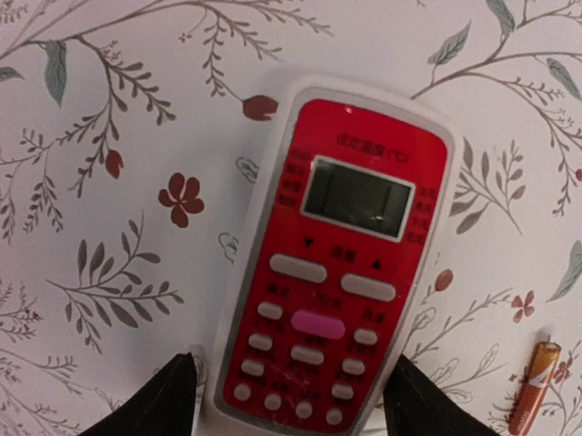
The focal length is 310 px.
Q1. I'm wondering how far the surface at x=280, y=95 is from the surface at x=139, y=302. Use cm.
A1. My estimate is 8.7cm.

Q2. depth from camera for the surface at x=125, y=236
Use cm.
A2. Around 10.1cm.

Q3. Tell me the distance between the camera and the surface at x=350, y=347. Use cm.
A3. 8.2cm from the camera.

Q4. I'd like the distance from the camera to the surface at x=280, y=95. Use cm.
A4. I'd say 9.4cm.

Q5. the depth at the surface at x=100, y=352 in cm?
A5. That's 10.4cm.

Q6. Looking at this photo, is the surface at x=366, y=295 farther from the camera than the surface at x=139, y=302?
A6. Nope.

